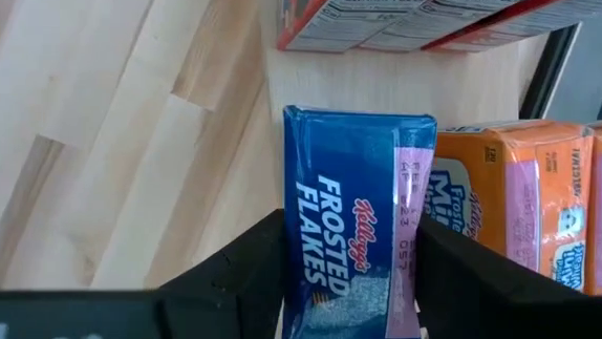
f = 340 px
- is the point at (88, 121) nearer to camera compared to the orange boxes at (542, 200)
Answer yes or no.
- No
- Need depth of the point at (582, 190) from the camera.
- The depth is 11.5 centimeters.
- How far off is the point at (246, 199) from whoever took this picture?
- Its depth is about 35.4 centimeters.
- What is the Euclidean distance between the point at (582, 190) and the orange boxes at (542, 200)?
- About 1.8 centimeters.
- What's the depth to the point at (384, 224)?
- That's 8.4 centimeters.
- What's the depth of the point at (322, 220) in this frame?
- That's 8.4 centimeters.
